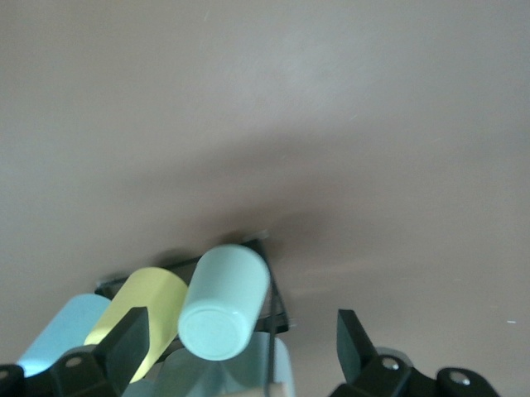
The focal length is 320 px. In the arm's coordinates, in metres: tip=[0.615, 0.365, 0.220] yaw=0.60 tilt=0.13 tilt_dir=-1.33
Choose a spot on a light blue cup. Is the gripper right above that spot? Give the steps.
Light blue cup: at (230, 279)
Spot straight below the gripper: (264, 205)
Error right in the image ≈ -0.024 m
Error up in the image ≈ -0.033 m
Image right, in the arm's axes = (cos(yaw), sin(yaw)) = (cos(0.60), sin(0.60)) = (0.825, 0.565)
Image up, in the arm's axes = (-sin(yaw), cos(yaw)) = (-0.565, 0.825)
Move = error right · image right + error up · image up = -0.024 · (0.825, 0.565) + (-0.033) · (-0.565, 0.825) = (-0.001, -0.041) m
Target = tip + move = (0.615, 0.365) + (-0.001, -0.041) = (0.614, 0.324) m
Length of the move = √((-0.001)² + (-0.041)²) = 0.041 m
Lined up (within 0.02 m)? 0.041 ≥ 0.02, so no
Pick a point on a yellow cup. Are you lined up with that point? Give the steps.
Yellow cup: at (155, 289)
Spot straight below the gripper: (264, 205)
Error right in the image ≈ -0.099 m
Error up in the image ≈ -0.054 m
Image right, in the arm's axes = (cos(yaw), sin(yaw)) = (cos(0.60), sin(0.60)) = (0.825, 0.565)
Image up, in the arm's axes = (-sin(yaw), cos(yaw)) = (-0.565, 0.825)
Move = error right · image right + error up · image up = -0.099 · (0.825, 0.565) + (-0.054) · (-0.565, 0.825) = (-0.051, -0.100) m
Target = tip + move = (0.615, 0.365) + (-0.051, -0.100) = (0.564, 0.265) m
Length of the move = √((-0.051)² + (-0.100)²) = 0.112 m
Lined up (within 0.02 m)? 0.112 ≥ 0.02, so no
